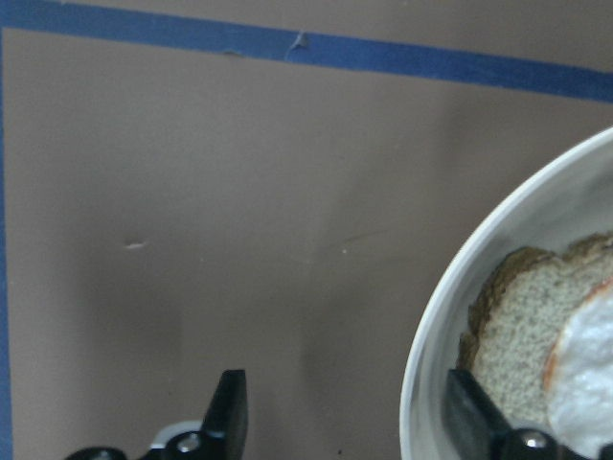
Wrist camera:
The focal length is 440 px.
[request] Can you tell how far point <87, 373> is from the camera?
A) 58.8 centimeters
B) 9.2 centimeters
C) 17.1 centimeters
D) 31.7 centimeters
[reply] C)
[request] What distance is point <428, 105> from the camera at?
A) 4.8 centimeters
B) 26.6 centimeters
C) 8.5 centimeters
D) 15.0 centimeters
[reply] D)
[request] Now find how far point <537, 292> is from point <591, 37>.
A) 4.4 centimeters
B) 17.0 centimeters
C) 8.6 centimeters
D) 2.2 centimeters
[reply] C)
[request] More than 35 centimeters between the camera and point <443, 230>?
A) No
B) Yes
[reply] A)
[request] Find the distance between point <591, 37> and the camera.
A) 14.6 centimeters
B) 45.0 centimeters
C) 25.6 centimeters
D) 79.0 centimeters
[reply] A)
[request] Depth estimate for point <548, 102>, please.
A) 15.0 centimeters
B) 48.2 centimeters
C) 86.3 centimeters
D) 26.9 centimeters
[reply] A)
[request] Is point <537, 292> less than 30 centimeters from the camera?
A) No
B) Yes
[reply] B)
